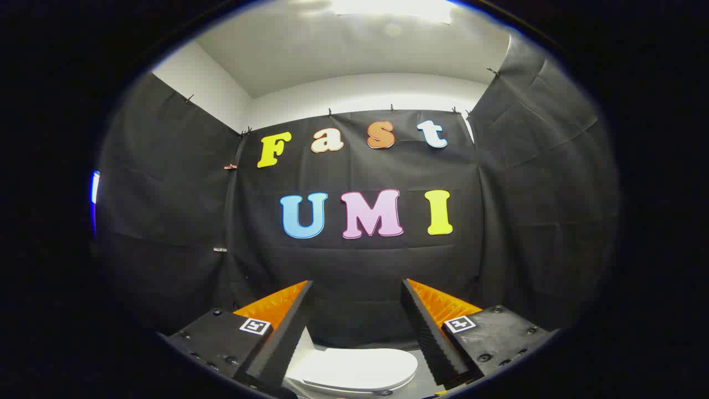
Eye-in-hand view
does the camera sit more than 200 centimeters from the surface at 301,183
No.
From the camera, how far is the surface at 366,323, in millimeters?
Approx. 892 millimeters.
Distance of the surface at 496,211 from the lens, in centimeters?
Approx. 88.4 centimeters.
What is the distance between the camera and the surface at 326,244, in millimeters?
Approx. 1019 millimeters.
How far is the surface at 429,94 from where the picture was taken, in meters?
Approx. 1.506 meters.
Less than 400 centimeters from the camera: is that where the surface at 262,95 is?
Yes.
